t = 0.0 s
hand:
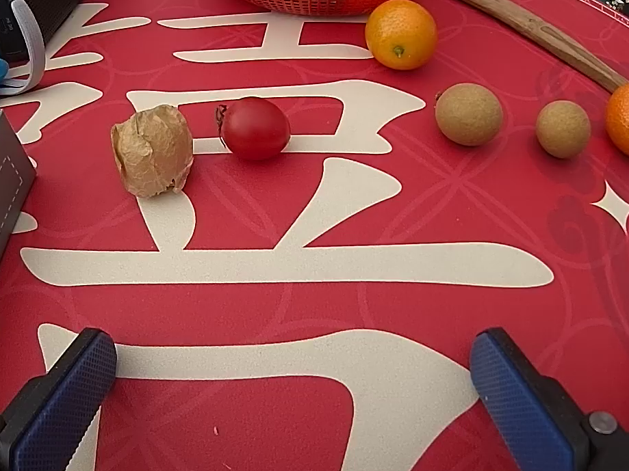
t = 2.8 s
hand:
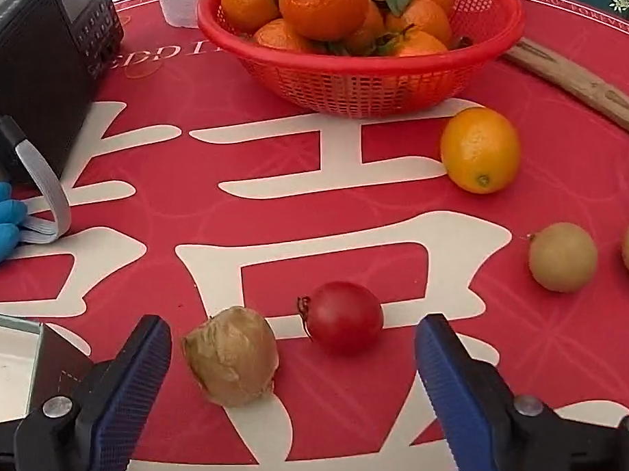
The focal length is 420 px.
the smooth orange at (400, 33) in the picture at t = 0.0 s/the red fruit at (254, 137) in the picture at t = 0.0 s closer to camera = the red fruit
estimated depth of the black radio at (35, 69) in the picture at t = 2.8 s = 17.2 cm
